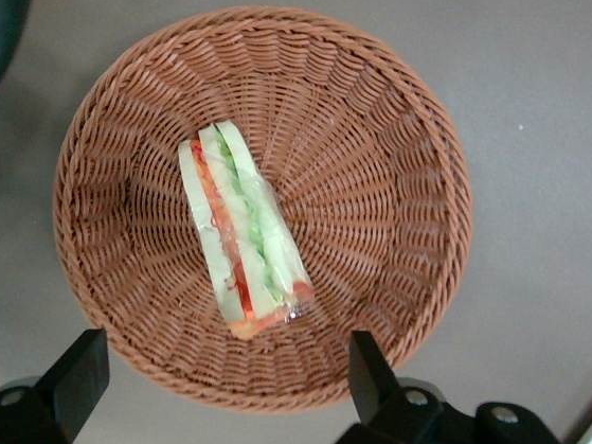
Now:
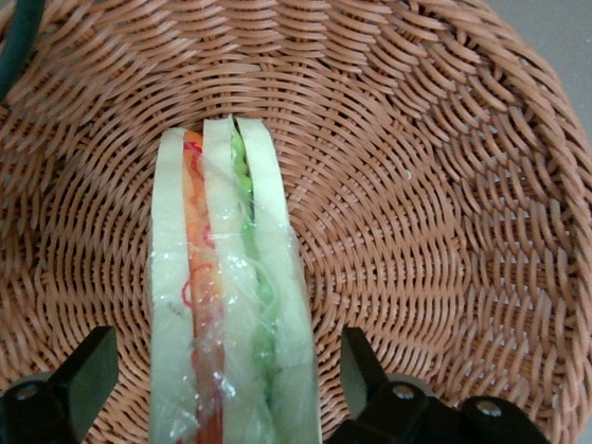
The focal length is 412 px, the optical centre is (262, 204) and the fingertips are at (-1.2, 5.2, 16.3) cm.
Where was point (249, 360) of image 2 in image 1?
[248, 240]
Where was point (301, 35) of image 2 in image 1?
[237, 62]
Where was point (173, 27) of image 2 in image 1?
[163, 85]
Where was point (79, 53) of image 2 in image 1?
[120, 118]
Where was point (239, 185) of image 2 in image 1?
[226, 161]
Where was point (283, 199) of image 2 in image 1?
[251, 162]
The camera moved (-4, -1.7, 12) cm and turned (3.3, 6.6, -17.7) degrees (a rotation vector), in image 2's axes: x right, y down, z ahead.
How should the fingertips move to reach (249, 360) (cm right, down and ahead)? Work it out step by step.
Same point in image 1: (248, 240)
Lens distortion: small
With the camera's turn undone = (248, 240) rotated by (-3.3, -6.6, 17.7) degrees = (186, 251)
Disparity in y = 251 - 360 = -109 px
Pixels from centre = 251 - 204 = 47 px
Depth = (focal length · move down - pixels from centre · move ahead) / disparity = (412 · (-1.7) - 47 · 12) / (-109) = (-700.4 - 564) / (-109) = -1264.4 / (-109) = 11.6 cm
Right of the camera = (x - centre x) · depth / focal length = (249 - 262) · 11.6 / 412 = -0.4 cm
Down from the camera = (y - centre y) · depth / focal length = (360 - 204) · 11.6 / 412 = 4.4 cm
Offset = (right, down, depth) - fingertips = (-0.4, 4.4, 11.6) - (-1.2, 5.2, 16.3) = (0.8, -0.8, -4.7) cm
Would closing now pinch that exact spot? maybe
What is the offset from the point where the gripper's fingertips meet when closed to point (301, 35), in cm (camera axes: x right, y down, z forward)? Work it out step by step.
Same point in image 1: (237, 62)
Lens distortion: small
With the camera's turn undone = (237, 62) rotated by (-3.3, -6.6, 17.7) degrees = (231, 79)
Disparity in x = 231 - 301 = -70 px
Pixels from centre = 231 - 262 = -31 px
Depth = (focal length · move right - pixels from centre · move ahead) / disparity = (412 · (-4) - (-31) · 12) / (-70) = (-1648 - (-372)) / (-70) = -1276 / (-70) = 18.2 cm
Right of the camera = (x - centre x) · depth / focal length = (301 - 262) · 18.2 / 412 = 1.7 cm
Down from the camera = (y - centre y) · depth / focal length = (35 - 204) · 18.2 / 412 = -7.5 cm
Offset = (right, down, depth) - fingertips = (1.7, -7.5, 18.2) - (-1.2, 5.2, 16.3) = (2.9, -12.7, 1.9) cm
Would closing now pinch that exact spot? no
